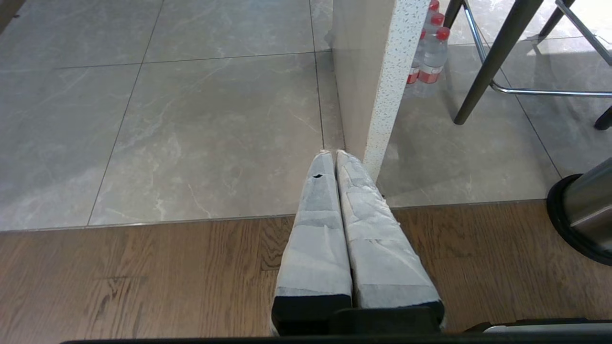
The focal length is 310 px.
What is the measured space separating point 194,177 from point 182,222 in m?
0.133

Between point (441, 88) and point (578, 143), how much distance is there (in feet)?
1.324

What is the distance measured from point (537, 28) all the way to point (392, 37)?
1.121 meters

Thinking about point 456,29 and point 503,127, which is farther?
point 456,29

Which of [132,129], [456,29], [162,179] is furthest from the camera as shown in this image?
[456,29]

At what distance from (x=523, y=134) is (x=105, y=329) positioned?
1.168 metres

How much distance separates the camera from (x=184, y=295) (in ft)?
2.264

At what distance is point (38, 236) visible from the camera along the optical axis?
77.4 centimetres

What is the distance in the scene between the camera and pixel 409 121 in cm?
92.6

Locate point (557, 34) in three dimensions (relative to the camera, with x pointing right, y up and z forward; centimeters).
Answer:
(90.5, 51.8, 110.4)

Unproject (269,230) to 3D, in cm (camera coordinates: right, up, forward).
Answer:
(-8.6, -12.6, 76.3)

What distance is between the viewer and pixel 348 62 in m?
0.714

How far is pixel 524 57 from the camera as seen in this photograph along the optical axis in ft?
3.450

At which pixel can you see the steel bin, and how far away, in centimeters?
[590, 200], 66.7 centimeters

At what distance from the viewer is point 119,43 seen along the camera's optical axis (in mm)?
1167

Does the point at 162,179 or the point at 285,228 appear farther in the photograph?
the point at 162,179

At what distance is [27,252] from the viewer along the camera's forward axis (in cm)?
75.5

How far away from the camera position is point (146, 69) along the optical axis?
1082 mm
